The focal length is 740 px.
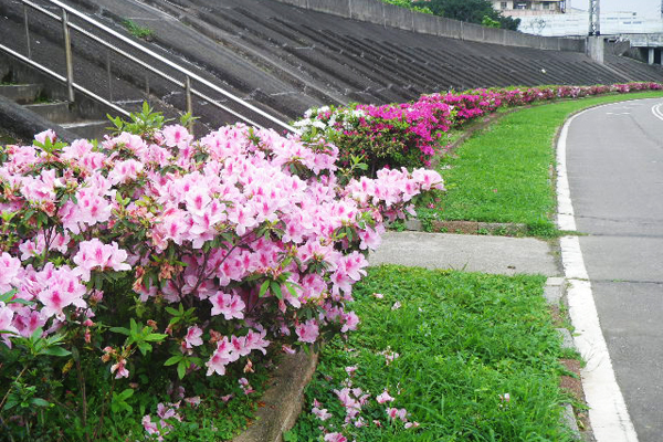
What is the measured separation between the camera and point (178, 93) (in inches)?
347

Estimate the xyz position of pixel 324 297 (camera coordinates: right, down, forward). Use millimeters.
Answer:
(-30, 318, 3057)

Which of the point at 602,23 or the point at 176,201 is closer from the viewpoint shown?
the point at 176,201

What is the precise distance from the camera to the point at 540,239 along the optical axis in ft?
23.5

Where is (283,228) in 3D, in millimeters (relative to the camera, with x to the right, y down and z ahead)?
(-187, 28, 2863)

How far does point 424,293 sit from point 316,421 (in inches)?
79.2

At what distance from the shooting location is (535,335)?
438 cm

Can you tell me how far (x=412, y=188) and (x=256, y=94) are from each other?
8004 millimetres

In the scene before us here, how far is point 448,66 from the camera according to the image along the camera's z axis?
26438mm

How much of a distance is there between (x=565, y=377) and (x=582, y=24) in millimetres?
73239

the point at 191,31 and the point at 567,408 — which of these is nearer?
the point at 567,408

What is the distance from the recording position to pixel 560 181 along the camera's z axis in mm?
11008

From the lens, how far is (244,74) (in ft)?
37.6

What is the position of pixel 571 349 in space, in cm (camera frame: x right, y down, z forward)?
(136, 73, 418)

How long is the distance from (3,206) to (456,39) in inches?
1349

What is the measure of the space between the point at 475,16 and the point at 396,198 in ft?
245

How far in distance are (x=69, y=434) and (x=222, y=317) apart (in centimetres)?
68

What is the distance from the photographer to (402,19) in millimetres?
28875

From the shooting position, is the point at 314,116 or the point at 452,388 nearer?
the point at 452,388

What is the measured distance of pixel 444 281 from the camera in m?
5.41

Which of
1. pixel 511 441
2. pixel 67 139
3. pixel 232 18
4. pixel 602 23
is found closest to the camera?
pixel 511 441

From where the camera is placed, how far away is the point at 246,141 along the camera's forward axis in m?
4.12

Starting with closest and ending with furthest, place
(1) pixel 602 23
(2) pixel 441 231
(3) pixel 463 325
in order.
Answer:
(3) pixel 463 325
(2) pixel 441 231
(1) pixel 602 23
